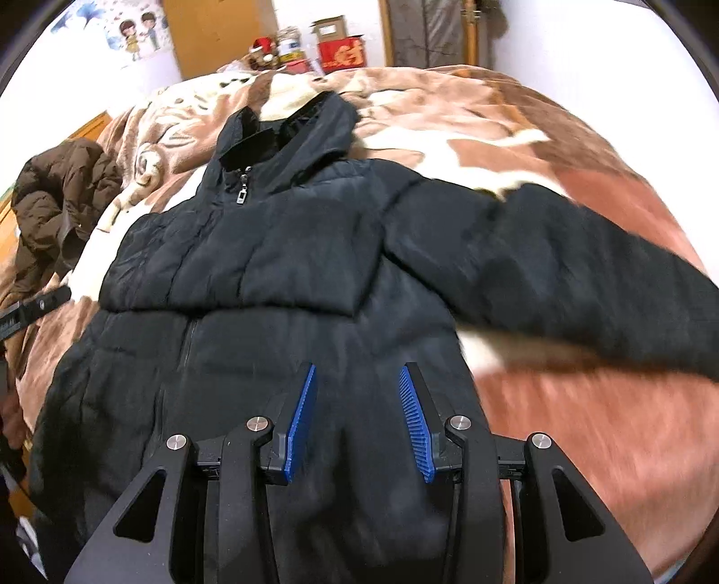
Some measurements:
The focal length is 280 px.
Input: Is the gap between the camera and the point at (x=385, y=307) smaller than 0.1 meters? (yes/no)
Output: no
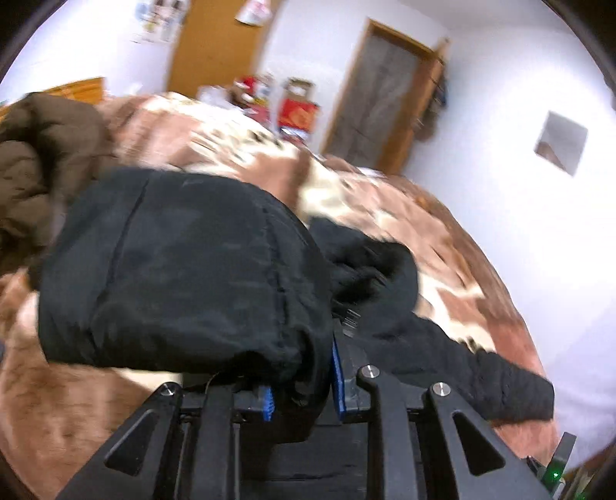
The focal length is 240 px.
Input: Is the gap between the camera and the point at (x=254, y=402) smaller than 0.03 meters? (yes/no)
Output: no
